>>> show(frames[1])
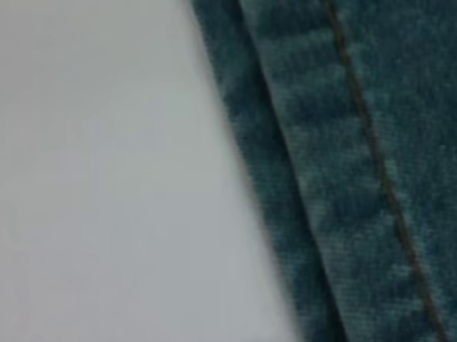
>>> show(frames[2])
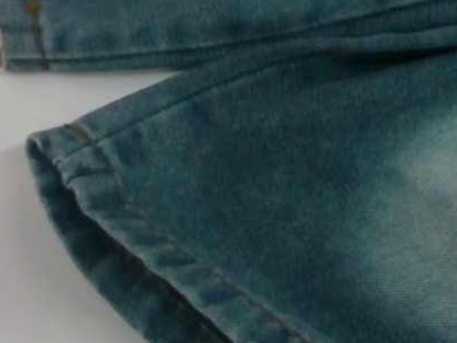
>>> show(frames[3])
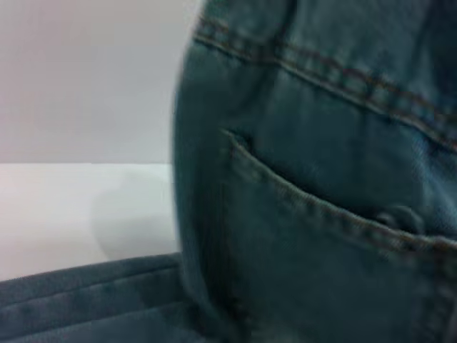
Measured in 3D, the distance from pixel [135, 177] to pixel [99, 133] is 5.7 cm.
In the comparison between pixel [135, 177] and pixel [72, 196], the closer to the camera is pixel [72, 196].
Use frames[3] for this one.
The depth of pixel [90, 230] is 33.0 cm.
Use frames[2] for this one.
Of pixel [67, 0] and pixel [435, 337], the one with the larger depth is pixel [67, 0].
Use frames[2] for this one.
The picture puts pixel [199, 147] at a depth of 25.3 cm.
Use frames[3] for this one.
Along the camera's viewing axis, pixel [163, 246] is 34.4 cm out.
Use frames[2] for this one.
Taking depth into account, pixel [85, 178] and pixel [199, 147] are 4.2 cm apart.
